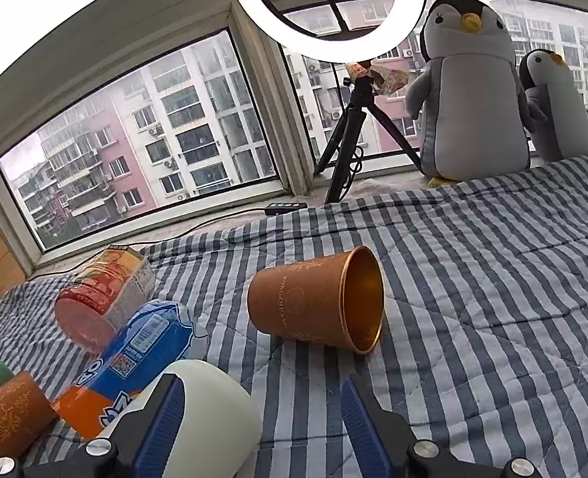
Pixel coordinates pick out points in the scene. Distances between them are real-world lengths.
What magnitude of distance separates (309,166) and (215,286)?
28.8cm

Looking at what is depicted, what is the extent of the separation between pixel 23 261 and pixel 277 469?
837 mm

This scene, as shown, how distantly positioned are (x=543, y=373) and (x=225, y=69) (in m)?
0.58

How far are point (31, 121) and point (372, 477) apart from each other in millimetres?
785

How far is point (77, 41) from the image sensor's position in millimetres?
442

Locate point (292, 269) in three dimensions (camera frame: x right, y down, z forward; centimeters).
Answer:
(-0.1, 2.2, 24.0)

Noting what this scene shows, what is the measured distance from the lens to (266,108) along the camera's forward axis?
0.53 metres

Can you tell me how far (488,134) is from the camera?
42.1cm

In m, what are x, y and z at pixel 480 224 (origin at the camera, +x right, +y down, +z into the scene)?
(0.207, -0.022, 0.342)

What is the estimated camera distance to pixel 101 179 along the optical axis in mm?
628

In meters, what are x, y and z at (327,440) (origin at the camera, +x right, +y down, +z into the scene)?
(0.023, 0.118, 0.178)

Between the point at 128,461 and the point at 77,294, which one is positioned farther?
the point at 77,294

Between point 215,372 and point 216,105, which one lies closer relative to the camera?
point 215,372

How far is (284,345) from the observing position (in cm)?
26.2

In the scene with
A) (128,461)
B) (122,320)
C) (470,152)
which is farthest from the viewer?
(470,152)

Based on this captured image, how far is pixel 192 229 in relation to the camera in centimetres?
57.8

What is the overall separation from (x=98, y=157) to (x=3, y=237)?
13.71 inches

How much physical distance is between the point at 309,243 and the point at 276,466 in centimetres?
26.1

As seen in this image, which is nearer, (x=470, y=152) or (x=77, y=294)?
(x=77, y=294)

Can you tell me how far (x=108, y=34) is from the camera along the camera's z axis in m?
0.44

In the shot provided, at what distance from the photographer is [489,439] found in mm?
146

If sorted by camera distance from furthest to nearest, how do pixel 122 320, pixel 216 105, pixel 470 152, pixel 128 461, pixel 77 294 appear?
pixel 216 105 → pixel 470 152 → pixel 122 320 → pixel 77 294 → pixel 128 461

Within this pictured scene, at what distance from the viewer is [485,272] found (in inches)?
10.71
